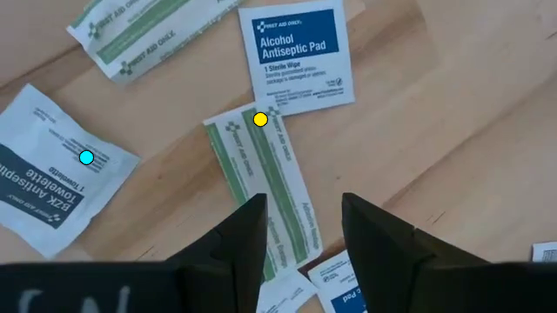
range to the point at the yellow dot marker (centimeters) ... 13.4
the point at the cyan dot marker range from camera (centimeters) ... 11.9
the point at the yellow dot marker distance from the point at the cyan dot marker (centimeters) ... 7.7
